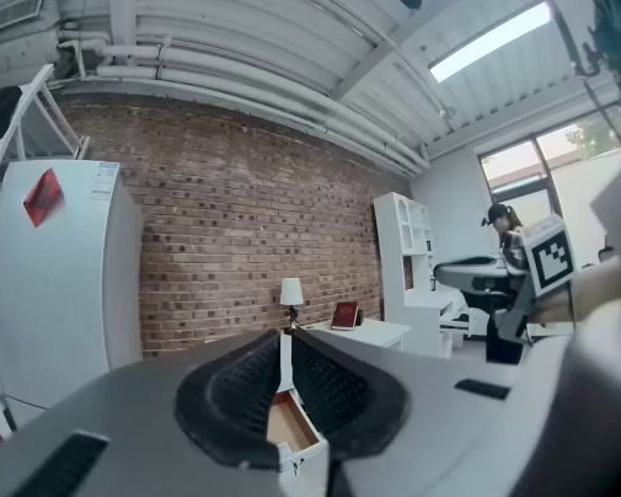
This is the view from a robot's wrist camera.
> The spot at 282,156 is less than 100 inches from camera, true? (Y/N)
Y
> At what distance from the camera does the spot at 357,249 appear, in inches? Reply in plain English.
The depth of the spot at 357,249 is 74.3 inches.
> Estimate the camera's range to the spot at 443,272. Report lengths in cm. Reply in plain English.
The range from the camera to the spot at 443,272 is 24.8 centimetres.
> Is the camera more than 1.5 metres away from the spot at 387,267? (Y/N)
Y
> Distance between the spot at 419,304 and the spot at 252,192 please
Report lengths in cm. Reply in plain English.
distance from the spot at 419,304 to the spot at 252,192 is roughly 183.9 centimetres
